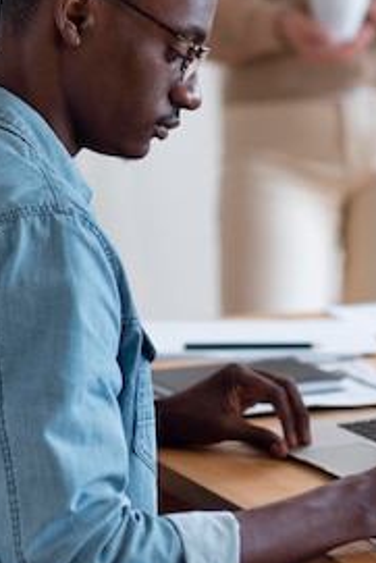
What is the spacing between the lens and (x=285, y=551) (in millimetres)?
1600

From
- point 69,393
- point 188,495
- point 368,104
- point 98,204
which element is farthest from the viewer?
point 98,204

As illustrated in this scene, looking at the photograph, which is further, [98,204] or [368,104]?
[98,204]

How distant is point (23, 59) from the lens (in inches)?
62.7

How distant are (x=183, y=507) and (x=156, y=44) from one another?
0.68 metres

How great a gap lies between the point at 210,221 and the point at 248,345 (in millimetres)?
2144

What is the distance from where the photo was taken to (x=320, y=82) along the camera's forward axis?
11.0 ft

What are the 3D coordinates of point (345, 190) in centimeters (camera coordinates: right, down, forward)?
(26, -15, 335)

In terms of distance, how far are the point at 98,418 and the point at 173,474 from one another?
0.58 meters

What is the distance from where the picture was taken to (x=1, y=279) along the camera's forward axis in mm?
1448

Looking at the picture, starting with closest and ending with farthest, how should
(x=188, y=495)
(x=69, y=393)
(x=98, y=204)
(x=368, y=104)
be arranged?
(x=69, y=393)
(x=188, y=495)
(x=368, y=104)
(x=98, y=204)

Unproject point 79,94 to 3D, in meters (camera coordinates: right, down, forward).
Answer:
(-0.08, -0.15, 1.59)

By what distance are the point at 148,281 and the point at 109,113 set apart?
3067 millimetres

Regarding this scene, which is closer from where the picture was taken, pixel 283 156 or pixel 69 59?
pixel 69 59

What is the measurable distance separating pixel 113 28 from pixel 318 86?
182 cm

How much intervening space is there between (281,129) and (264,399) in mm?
1325

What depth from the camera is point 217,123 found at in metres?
4.57

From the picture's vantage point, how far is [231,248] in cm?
333

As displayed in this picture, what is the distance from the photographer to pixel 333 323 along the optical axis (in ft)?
8.68

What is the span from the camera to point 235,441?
210 cm

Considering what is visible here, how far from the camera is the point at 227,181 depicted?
11.1 ft

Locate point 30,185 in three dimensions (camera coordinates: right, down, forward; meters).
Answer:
(-0.12, -0.07, 1.50)

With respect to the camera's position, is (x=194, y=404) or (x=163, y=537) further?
(x=194, y=404)
